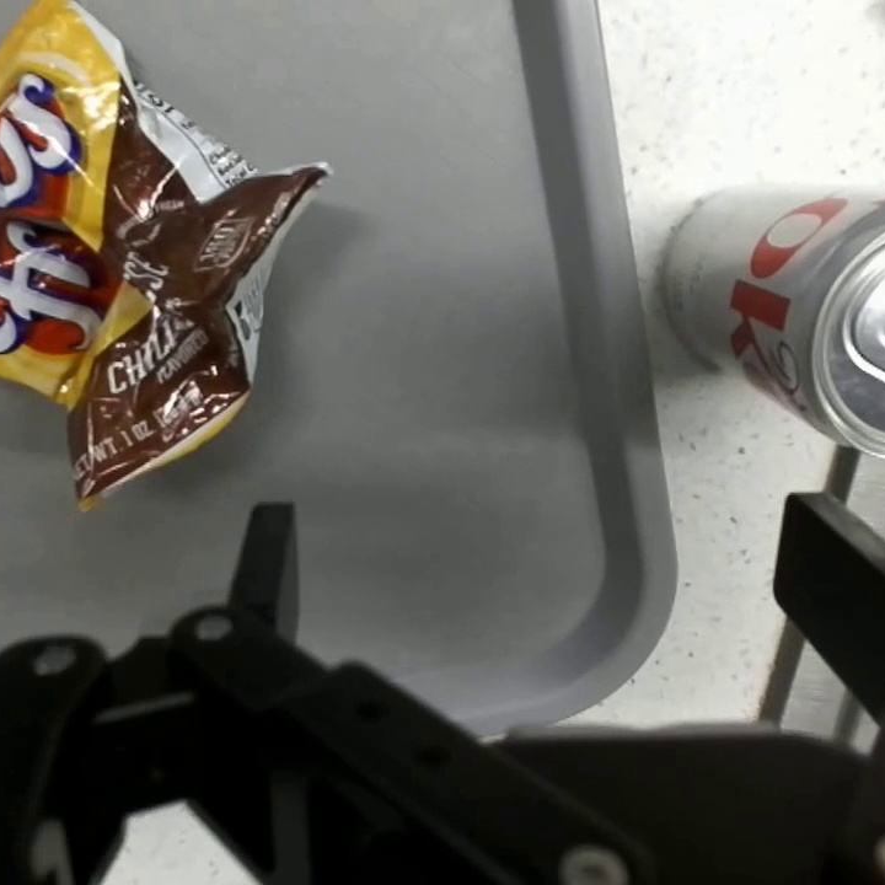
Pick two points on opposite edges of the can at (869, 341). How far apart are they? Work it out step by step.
Physical span ≈ 5.6 cm
Endpoints: (863, 452), (878, 190)
Span in pixels = √((878 - 863)² + (452 - 190)²) = 262 px
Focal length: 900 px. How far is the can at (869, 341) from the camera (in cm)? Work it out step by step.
Distance from the camera = focal length · physical span / span in pixels = 900 · 5.6 / 262 = 19.2 cm
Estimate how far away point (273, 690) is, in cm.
9.8
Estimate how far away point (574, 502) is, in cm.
30.4
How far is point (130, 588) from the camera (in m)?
0.317
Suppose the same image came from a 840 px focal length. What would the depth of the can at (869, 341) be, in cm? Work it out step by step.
Distance from the camera = focal length · physical span / span in pixels = 840 · 5.6 / 262 = 18.0 cm
